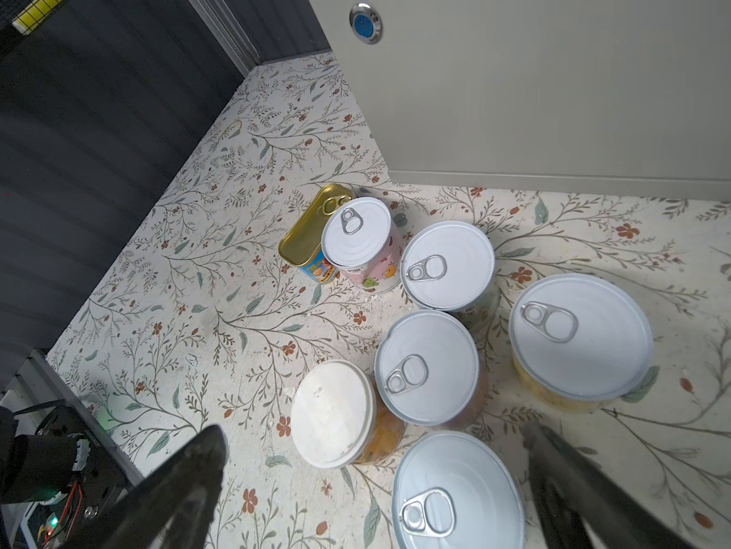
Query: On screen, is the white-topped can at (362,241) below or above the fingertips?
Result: above
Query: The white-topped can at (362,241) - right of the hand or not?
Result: no
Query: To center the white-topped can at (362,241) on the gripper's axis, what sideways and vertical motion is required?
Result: 1.2 centimetres to the left; 2.4 centimetres down
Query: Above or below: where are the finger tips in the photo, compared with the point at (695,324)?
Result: below
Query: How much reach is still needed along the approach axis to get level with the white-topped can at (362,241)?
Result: 21.0 centimetres
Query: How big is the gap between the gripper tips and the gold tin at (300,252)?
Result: 26.3 centimetres
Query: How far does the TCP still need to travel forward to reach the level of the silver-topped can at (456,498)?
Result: 4.0 centimetres
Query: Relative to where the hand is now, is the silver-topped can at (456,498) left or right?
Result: right
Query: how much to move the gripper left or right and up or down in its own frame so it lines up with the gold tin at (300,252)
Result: 8.0 centimetres to the left; 5.0 centimetres down
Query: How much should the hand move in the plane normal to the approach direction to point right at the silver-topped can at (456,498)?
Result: 4.7 centimetres to the right; 10.4 centimetres down
